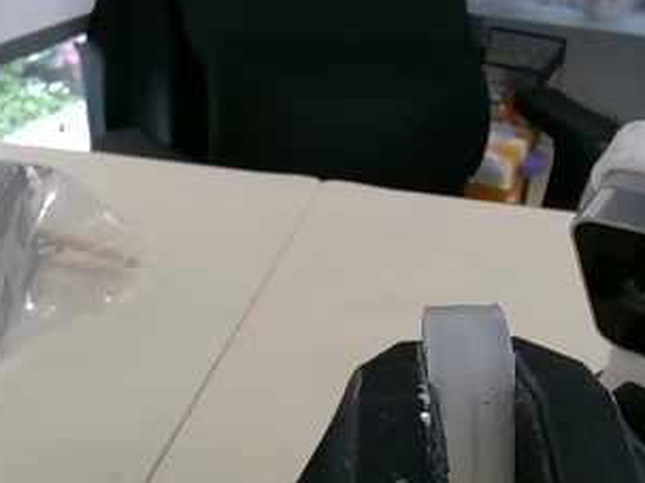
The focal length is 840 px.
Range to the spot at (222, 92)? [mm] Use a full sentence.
The spot at (222, 92) appears at a camera distance of 1087 millimeters.
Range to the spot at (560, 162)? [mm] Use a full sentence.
The spot at (560, 162) appears at a camera distance of 1167 millimeters.
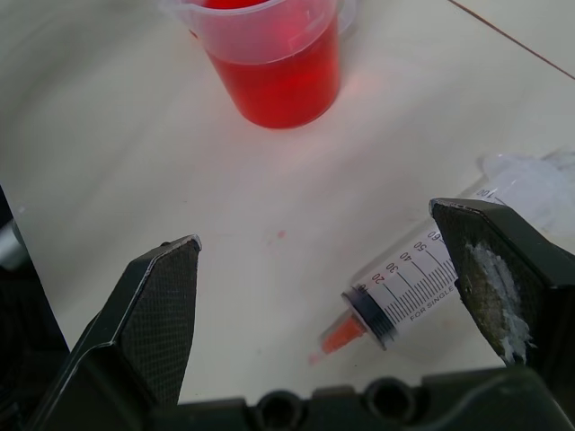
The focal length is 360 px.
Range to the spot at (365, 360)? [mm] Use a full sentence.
The spot at (365, 360) appears at a camera distance of 195 millimeters.
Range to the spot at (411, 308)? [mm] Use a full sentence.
The spot at (411, 308) appears at a camera distance of 186 millimeters.
